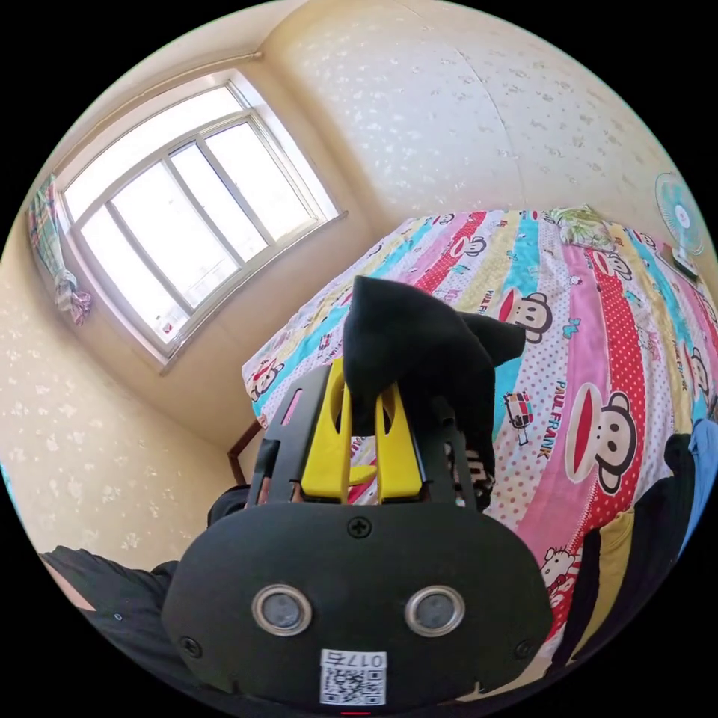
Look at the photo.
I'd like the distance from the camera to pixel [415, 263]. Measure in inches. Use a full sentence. Pixel [415, 263] sits 33.7 inches from the camera.
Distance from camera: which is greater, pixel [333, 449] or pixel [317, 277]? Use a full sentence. Ranking pixel [333, 449] and pixel [317, 277] by depth, the farther comes out as pixel [317, 277].
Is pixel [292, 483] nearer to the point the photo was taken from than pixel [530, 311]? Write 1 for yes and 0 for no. 1
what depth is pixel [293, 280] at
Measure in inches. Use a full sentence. In camera coordinates, pixel [293, 280] has a depth of 54.4 inches.
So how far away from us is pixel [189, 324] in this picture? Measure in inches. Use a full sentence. The image puts pixel [189, 324] at a depth of 45.3 inches.
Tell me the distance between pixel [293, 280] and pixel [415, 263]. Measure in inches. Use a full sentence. Pixel [293, 280] and pixel [415, 263] are 35.4 inches apart.
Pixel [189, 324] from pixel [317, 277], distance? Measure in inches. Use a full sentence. As the crow flies, pixel [189, 324] to pixel [317, 277] is 38.9 inches.
